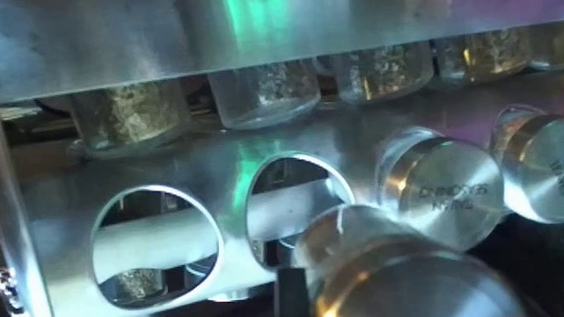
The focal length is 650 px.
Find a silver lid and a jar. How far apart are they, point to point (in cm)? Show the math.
Silver lid: pixel (553, 149), depth ≈ 26.2 cm
Jar: pixel (382, 72), depth ≈ 27.1 cm
Offset across the image ≈ 7.6 cm
Depth offset = 27.1 - 26.2 = 0.9 cm
Straight-line distance = √(offset across the image² + depth offset²) = √(7.6² + 0.9²) = 7.7 cm
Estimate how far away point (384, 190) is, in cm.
25.3
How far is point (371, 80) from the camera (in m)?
0.27
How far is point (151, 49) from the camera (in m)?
0.22
